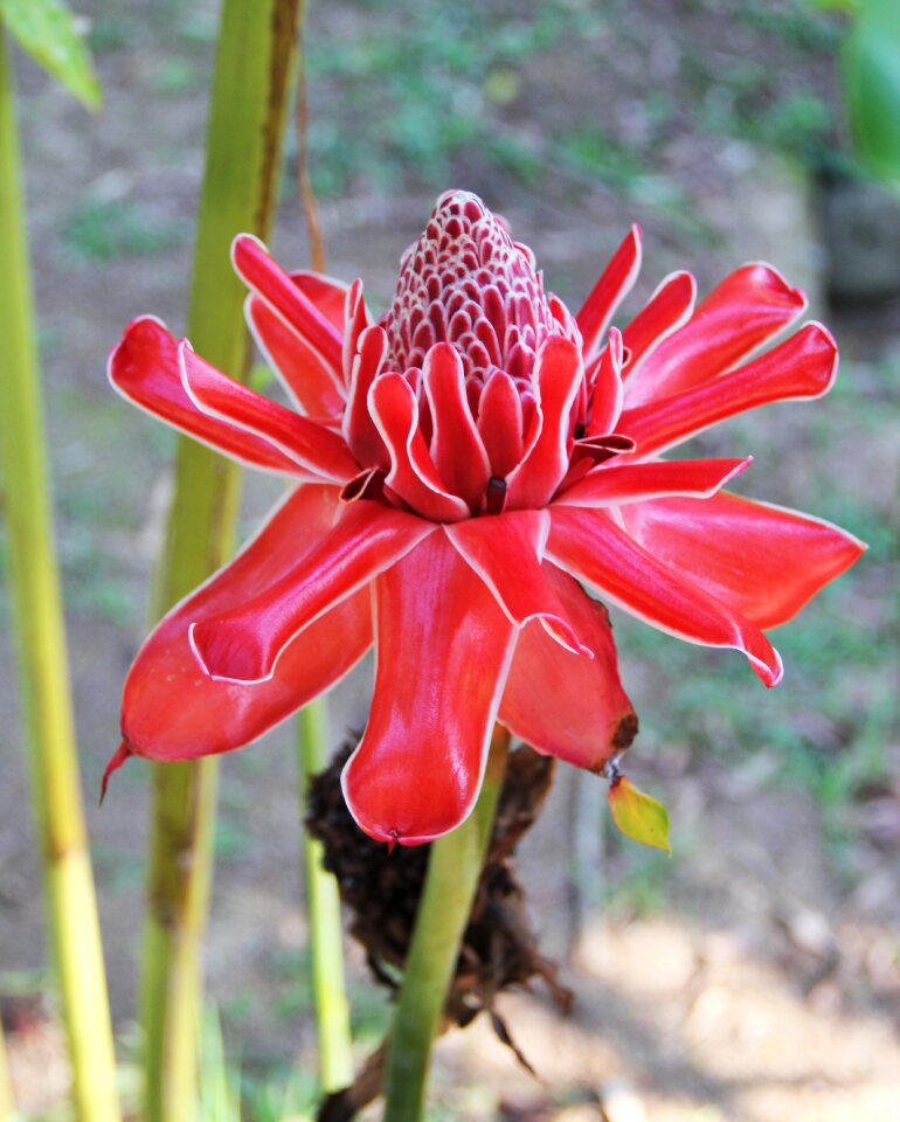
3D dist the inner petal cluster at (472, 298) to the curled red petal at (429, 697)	8.6 cm
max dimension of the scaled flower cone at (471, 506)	15.2 cm
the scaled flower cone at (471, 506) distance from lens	41.2 cm
